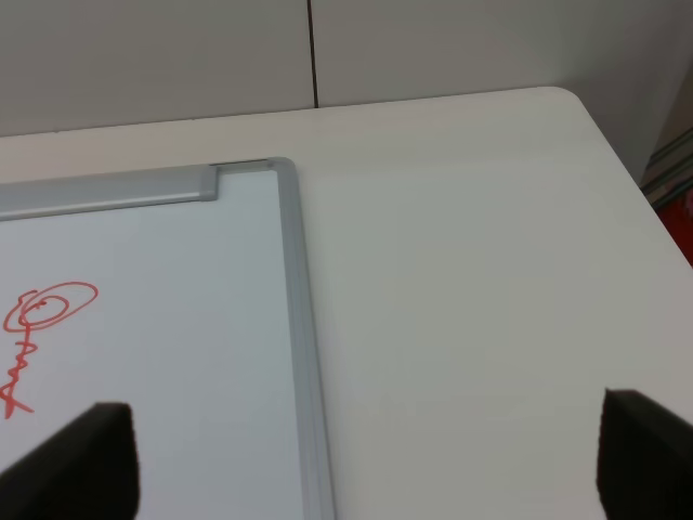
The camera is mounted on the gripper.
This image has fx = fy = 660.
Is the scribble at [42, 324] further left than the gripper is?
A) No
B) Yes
B)
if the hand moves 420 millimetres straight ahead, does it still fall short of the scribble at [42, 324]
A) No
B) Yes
A)
